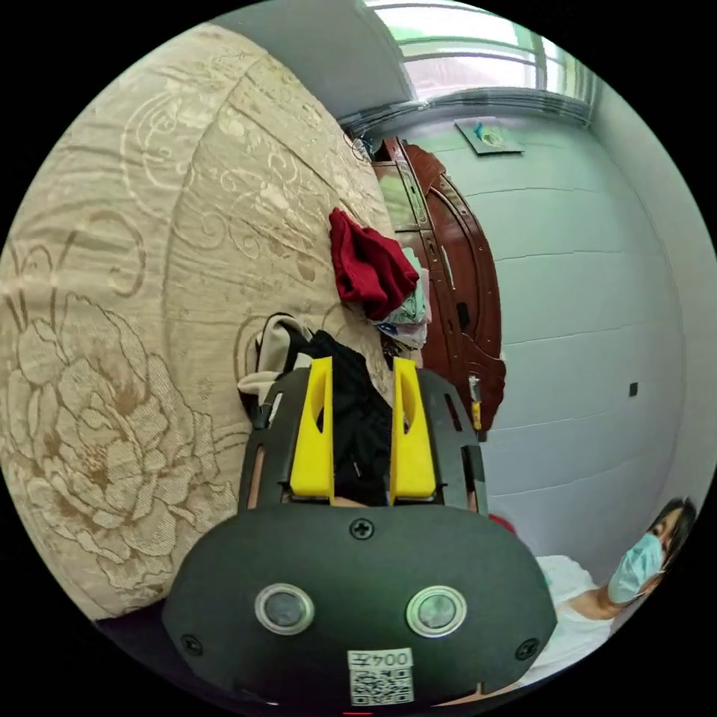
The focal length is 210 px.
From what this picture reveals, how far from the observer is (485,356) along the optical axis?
122.6 centimetres

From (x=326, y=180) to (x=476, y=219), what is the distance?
1221 mm

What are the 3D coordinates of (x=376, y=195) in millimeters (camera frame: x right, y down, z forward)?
(99, -1140, 1152)

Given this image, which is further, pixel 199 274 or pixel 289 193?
pixel 289 193

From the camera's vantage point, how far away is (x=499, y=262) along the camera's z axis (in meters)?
1.208

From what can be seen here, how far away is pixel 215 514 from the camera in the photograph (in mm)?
179

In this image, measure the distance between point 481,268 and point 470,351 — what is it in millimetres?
582

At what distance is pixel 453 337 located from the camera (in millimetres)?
1176

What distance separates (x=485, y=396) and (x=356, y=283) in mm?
1143

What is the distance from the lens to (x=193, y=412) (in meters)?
0.199

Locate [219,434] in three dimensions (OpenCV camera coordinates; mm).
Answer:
(-184, 91, 225)

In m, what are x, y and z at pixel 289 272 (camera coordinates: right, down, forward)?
(-0.154, -0.193, 0.404)

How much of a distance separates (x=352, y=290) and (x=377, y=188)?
3.948 feet

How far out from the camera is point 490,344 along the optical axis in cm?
122.5

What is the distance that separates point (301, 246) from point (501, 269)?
55.80 inches

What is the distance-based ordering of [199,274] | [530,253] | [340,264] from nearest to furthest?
1. [199,274]
2. [340,264]
3. [530,253]

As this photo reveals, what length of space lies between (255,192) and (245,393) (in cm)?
40.0

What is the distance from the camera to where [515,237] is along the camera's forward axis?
3.730 feet

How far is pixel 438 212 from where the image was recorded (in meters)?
1.273

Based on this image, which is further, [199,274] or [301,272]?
[301,272]

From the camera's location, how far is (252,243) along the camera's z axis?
12.42 inches

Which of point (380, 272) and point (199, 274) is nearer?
point (199, 274)

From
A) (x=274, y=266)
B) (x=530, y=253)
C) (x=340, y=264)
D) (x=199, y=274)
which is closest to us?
(x=199, y=274)
